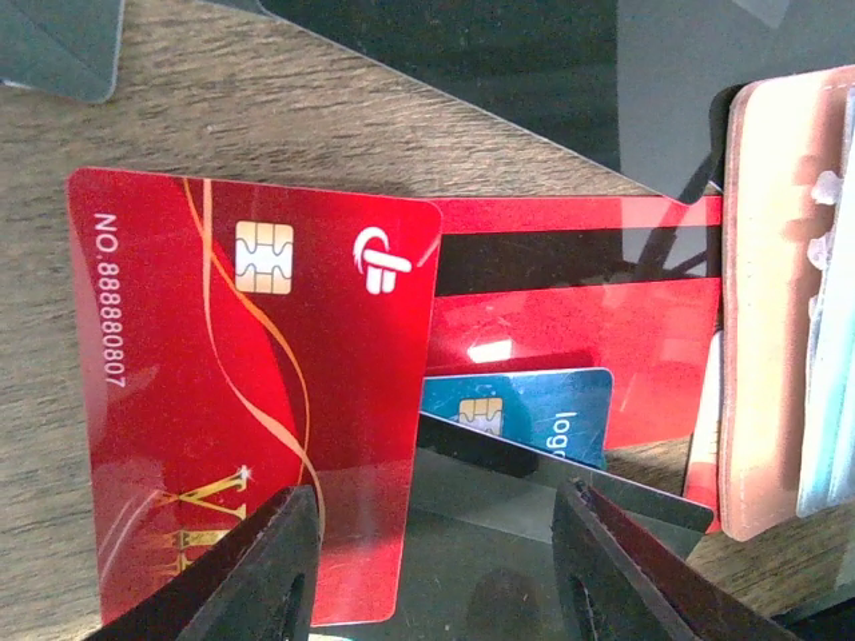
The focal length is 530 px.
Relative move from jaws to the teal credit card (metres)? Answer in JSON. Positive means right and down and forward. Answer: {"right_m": 0.023, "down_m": -0.011, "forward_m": 0.017}
